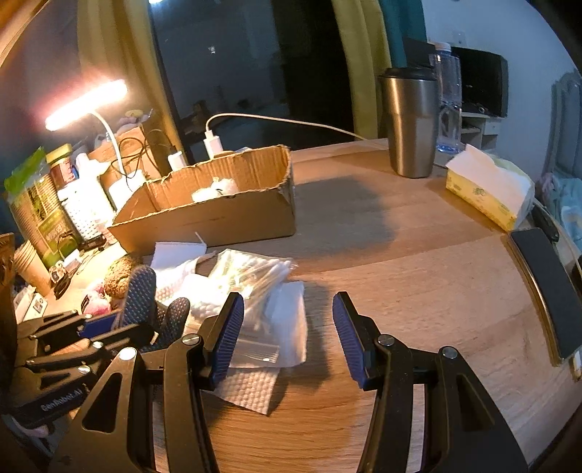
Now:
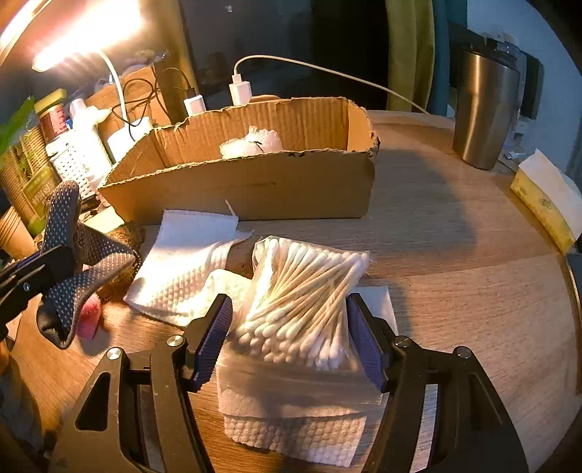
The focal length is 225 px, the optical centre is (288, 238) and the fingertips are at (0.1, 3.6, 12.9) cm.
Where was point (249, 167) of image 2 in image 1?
[205, 208]
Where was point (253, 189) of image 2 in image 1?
[211, 223]
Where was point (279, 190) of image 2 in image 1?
[228, 221]
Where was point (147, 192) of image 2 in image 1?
[142, 229]
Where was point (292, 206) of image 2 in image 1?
[239, 232]
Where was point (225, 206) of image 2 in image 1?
[196, 236]
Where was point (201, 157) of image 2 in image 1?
[182, 203]
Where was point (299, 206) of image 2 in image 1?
[244, 231]
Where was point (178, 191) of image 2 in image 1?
[163, 227]
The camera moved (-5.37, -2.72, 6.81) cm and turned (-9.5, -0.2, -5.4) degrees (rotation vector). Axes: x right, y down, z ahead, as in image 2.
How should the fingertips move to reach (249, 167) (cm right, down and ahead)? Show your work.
Match in image 1: (205, 208)
Lens distortion: too large to triangulate
Depth by eye ≈ 14.0 cm
Right of the camera ≈ -2.5 cm
Down from the camera ≈ -4.6 cm
Offset = (right, down, depth) − fingertips = (-2.5, -4.6, 14.0) − (0.1, 3.6, 12.9) = (-2.6, -8.2, 1.1) cm
Between the fingers? no
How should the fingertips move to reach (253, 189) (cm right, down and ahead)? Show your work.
Match in image 1: (211, 223)
Lens distortion: too large to triangulate
Depth by eye ≈ 15.9 cm
Right of the camera = (x − centre x) × depth / focal length = (253 − 288) × 15.9 / 225 = -2.5 cm
Down from the camera = (y − centre y) × depth / focal length = (189 − 238) × 15.9 / 225 = -3.5 cm
Offset = (right, down, depth) − fingertips = (-2.5, -3.5, 15.9) − (0.1, 3.6, 12.9) = (-2.6, -7.1, 3.0) cm
Between the fingers? no
